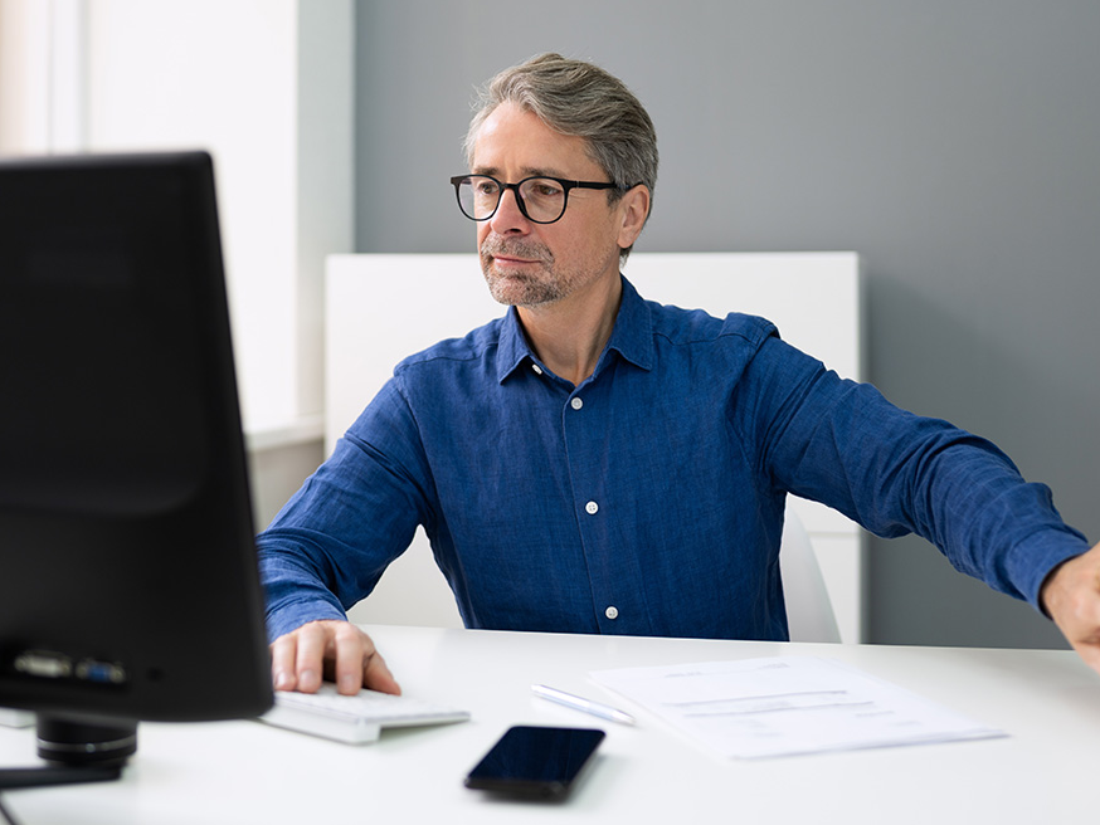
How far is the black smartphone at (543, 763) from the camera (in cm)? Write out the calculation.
Edges: (465, 786), (604, 732)
True span across the view ≈ 11.6 cm
Span in the image = √((604 − 465)² + (786 − 732)²) = 149 px
Focal length ≈ 1150 px
Depth = focal length × true span ÷ span in the image = 1150 × 11.6 ÷ 149 = 89.5 cm
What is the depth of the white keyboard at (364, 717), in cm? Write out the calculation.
Edges: (277, 692), (458, 722)
True span across the view ≈ 16.0 cm
Span in the image = √((458 − 277)² + (722 − 692)²) = 183 px
Depth = focal length × true span ÷ span in the image = 1150 × 16.0 ÷ 183 = 100.5 cm
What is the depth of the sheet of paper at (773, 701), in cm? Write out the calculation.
Edges: (592, 675), (1003, 734)
True span across the view ≈ 38.2 cm
Span in the image = √((1003 − 592)² + (734 − 675)²) = 415 px
Depth = focal length × true span ÷ span in the image = 1150 × 38.2 ÷ 415 = 105.9 cm
